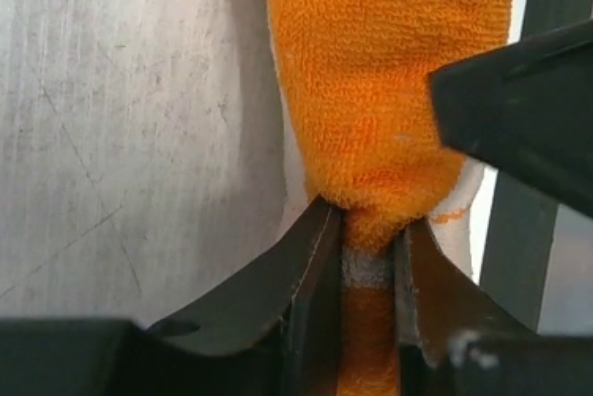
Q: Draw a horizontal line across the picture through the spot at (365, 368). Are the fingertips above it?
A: yes
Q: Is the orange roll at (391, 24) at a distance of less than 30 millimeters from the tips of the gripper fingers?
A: no
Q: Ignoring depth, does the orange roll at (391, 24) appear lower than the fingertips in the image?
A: no
